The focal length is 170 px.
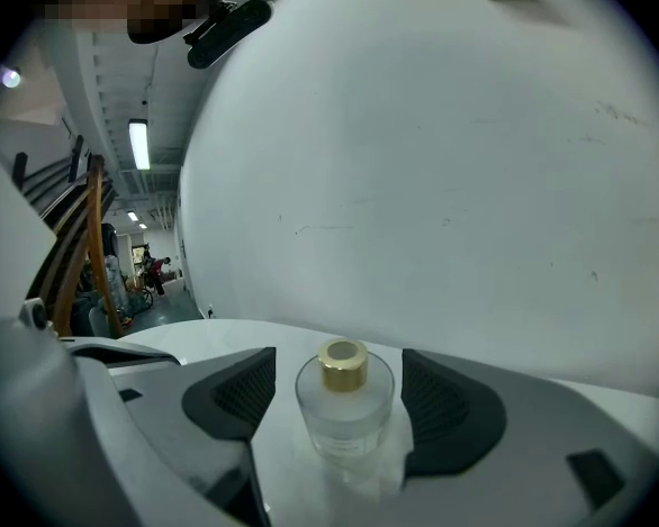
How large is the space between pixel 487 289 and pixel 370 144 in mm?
240

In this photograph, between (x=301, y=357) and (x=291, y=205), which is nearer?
(x=301, y=357)

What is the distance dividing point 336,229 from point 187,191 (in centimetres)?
218.6

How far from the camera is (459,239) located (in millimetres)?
162

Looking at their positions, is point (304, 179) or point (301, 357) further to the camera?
point (304, 179)

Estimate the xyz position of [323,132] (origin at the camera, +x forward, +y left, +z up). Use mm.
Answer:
(252, 12, 230)

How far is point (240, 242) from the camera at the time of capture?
0.56 meters

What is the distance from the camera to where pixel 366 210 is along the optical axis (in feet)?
0.77

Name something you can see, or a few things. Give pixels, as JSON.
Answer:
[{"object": "container", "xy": [344, 407]}]

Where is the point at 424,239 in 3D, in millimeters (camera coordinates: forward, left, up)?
(189, -116, 29)

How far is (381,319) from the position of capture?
248mm

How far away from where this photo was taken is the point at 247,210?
1.567ft

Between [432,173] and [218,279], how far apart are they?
3.487ft

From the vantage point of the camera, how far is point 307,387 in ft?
0.31

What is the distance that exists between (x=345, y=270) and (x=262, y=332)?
196 millimetres

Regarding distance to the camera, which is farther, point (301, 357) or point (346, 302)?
point (346, 302)

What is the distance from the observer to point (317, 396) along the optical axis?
0.292 ft

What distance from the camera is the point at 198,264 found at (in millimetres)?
1374
